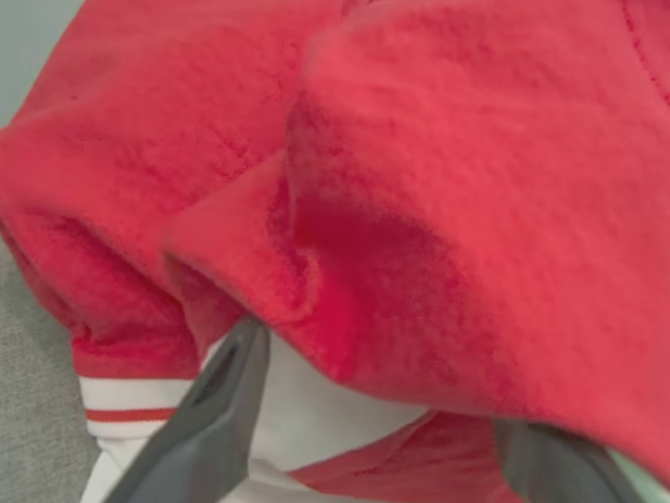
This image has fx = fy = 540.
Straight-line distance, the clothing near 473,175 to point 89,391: 123 mm.
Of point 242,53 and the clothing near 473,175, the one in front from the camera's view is the clothing near 473,175.
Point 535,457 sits 77 mm from the camera.
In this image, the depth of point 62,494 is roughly 146 mm.
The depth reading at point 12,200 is 137 mm.
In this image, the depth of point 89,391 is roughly 149 mm.
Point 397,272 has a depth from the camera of 86 mm.
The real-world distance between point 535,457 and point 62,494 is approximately 133 mm.
